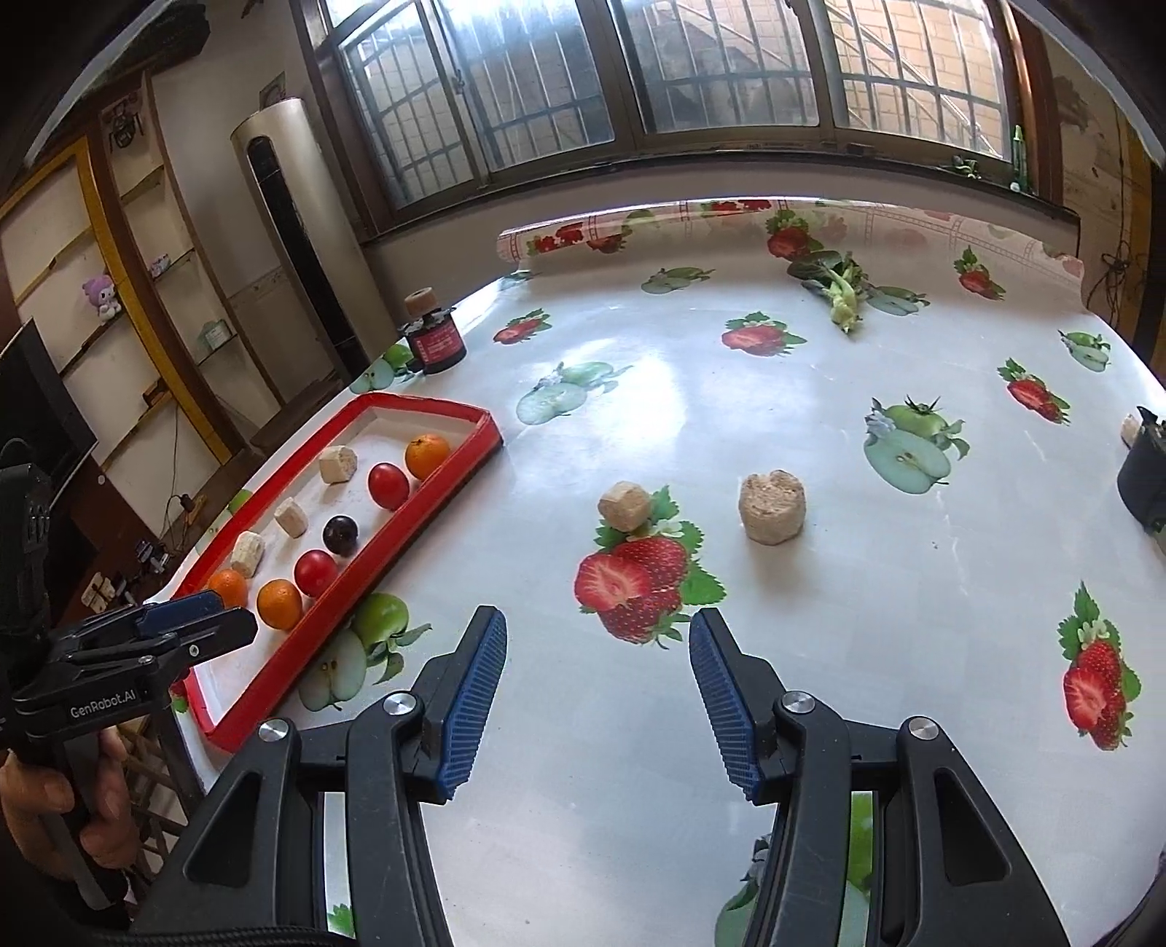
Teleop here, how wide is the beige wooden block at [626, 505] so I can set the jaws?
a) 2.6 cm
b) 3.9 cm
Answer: a
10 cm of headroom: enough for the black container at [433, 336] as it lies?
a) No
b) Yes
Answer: b
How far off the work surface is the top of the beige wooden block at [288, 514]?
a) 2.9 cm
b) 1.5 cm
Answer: a
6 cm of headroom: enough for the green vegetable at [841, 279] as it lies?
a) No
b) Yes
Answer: b
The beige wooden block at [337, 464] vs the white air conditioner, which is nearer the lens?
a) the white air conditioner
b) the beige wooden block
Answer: b
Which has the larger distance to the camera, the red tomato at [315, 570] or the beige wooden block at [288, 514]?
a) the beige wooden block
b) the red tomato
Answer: a
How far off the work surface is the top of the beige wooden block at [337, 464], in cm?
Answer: 2.9 cm
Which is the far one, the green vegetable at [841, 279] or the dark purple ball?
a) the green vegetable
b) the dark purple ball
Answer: a
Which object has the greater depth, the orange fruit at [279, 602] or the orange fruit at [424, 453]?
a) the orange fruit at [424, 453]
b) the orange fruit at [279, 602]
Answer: a
